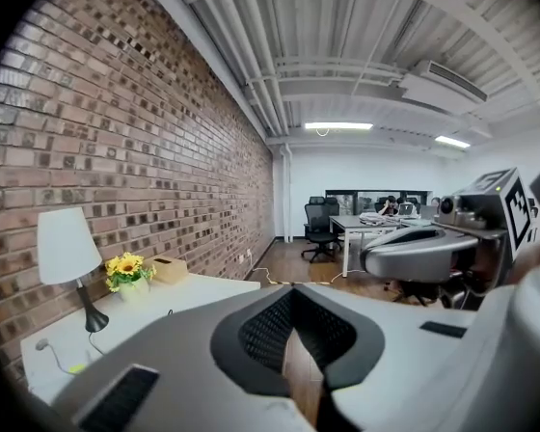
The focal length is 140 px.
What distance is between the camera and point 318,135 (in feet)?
9.161

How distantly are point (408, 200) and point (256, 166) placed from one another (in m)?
3.871

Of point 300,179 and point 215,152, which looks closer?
point 215,152

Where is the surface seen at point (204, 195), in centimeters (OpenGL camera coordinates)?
(-53.1, 16.6, -114.7)

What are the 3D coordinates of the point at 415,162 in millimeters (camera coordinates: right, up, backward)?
(3881, 1463, -2658)

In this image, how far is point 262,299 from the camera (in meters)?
0.080

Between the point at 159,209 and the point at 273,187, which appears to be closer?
the point at 159,209

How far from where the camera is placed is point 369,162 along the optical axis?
298.0 cm

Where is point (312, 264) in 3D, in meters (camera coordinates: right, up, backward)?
(0.672, -0.786, -2.195)

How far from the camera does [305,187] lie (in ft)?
11.075

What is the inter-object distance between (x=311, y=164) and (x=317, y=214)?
55.75 inches

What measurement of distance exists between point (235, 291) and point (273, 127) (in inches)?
109.13

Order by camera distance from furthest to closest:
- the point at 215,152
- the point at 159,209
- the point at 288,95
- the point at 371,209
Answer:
the point at 371,209 → the point at 288,95 → the point at 215,152 → the point at 159,209

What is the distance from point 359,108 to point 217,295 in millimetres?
3311

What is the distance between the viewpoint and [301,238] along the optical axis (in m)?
3.527

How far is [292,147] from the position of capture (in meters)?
3.118

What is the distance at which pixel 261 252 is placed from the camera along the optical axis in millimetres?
2611

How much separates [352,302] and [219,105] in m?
1.691

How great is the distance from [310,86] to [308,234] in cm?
233.3

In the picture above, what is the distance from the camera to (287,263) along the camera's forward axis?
2.322 meters

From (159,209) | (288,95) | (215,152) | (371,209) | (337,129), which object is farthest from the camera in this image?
(371,209)

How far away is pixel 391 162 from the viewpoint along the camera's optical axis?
9.330 feet

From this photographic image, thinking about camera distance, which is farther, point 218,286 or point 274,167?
point 274,167
